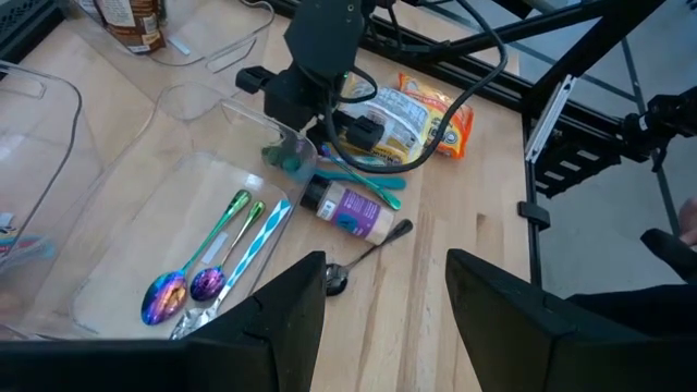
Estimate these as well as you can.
| fingertip-to-purple-labelled bottle at (349, 209) distance | 0.306 metres |
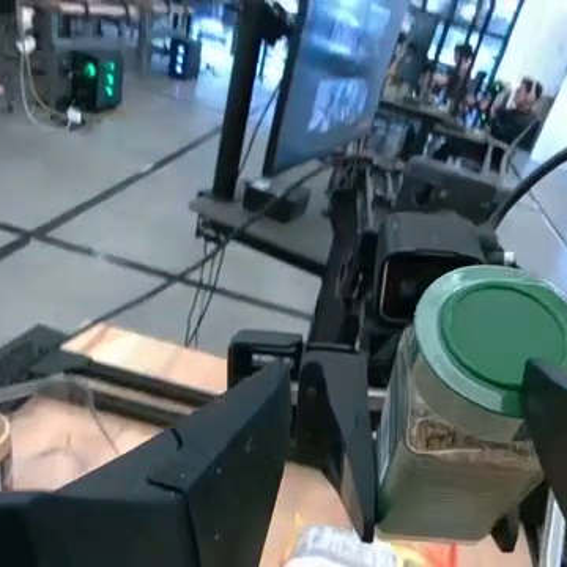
| fingertip-to-green lid at (507, 334) distance | 0.026 metres |
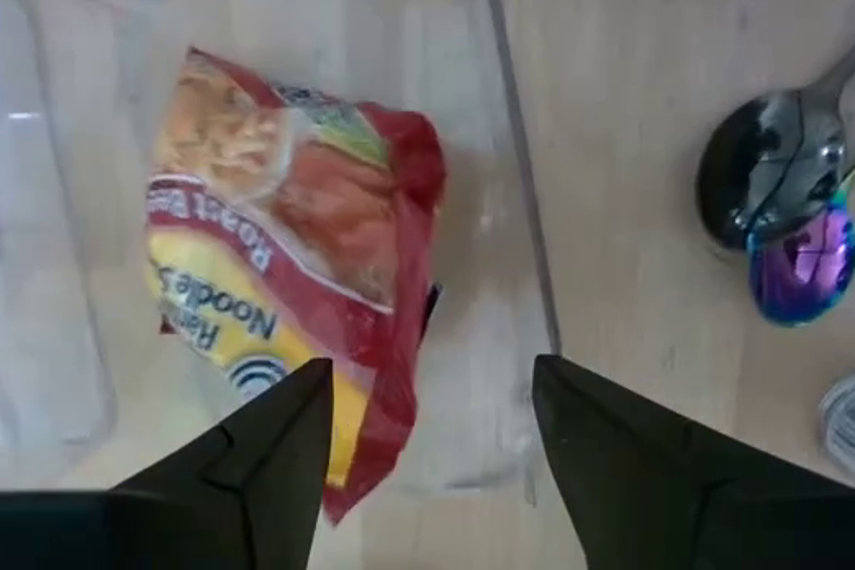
| fingertip-to-ramen pack at (287, 261) distance | 0.049 metres |
